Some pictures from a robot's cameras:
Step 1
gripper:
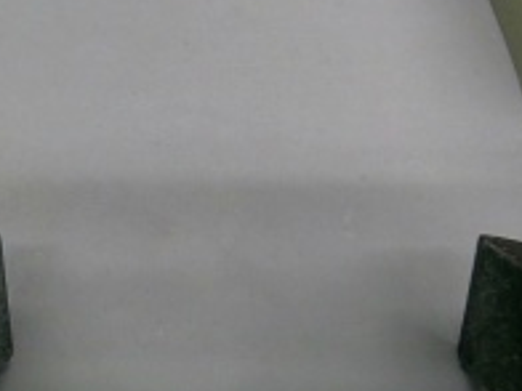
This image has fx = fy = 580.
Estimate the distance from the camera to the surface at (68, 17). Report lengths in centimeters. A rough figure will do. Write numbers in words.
Fourteen centimetres.
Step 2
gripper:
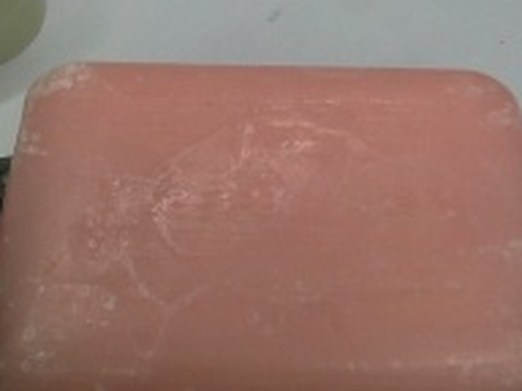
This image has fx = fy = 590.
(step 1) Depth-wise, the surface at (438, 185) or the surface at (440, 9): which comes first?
The surface at (438, 185).
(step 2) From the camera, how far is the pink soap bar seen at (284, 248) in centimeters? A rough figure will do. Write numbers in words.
Seven centimetres.
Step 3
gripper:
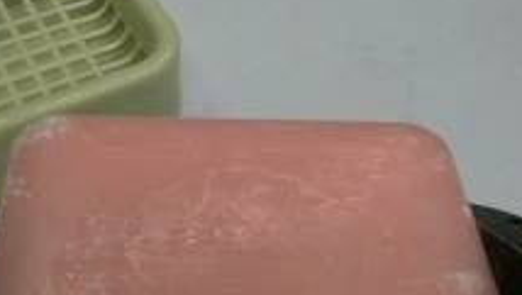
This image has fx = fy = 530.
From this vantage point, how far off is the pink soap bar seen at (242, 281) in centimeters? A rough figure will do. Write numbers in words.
Seven centimetres.
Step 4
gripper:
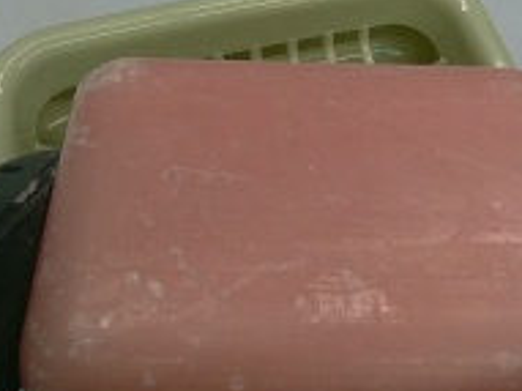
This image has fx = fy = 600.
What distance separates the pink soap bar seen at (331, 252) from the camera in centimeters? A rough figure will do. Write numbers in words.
Seven centimetres.
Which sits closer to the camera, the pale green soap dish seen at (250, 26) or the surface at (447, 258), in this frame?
The surface at (447, 258).
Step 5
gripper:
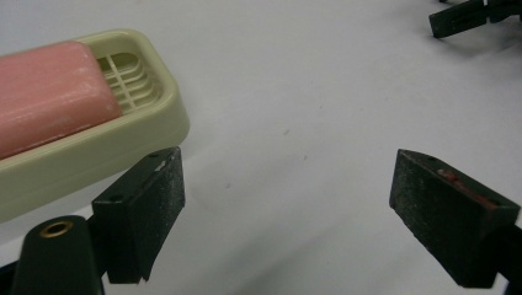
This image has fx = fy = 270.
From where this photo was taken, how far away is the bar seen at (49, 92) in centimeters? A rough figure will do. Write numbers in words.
Thirteen centimetres.
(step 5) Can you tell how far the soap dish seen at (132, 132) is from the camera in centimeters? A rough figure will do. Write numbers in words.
Fourteen centimetres.
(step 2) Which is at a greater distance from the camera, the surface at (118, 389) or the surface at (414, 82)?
The surface at (414, 82).
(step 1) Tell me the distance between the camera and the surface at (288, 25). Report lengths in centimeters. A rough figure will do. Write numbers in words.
Fourteen centimetres.
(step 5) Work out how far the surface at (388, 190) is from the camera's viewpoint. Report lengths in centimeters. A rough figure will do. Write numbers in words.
Sixteen centimetres.
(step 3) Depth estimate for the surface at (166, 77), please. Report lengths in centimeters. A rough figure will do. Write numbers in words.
Seventeen centimetres.
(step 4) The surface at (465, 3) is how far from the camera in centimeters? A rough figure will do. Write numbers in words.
Fourteen centimetres.
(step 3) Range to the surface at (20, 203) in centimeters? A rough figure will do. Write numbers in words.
Seven centimetres.
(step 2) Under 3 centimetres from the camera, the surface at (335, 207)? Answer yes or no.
No.
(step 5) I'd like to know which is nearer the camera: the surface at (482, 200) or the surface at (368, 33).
The surface at (482, 200).
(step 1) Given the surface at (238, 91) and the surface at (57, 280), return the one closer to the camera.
The surface at (57, 280).
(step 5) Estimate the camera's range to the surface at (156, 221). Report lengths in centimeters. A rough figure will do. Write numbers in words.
Eight centimetres.
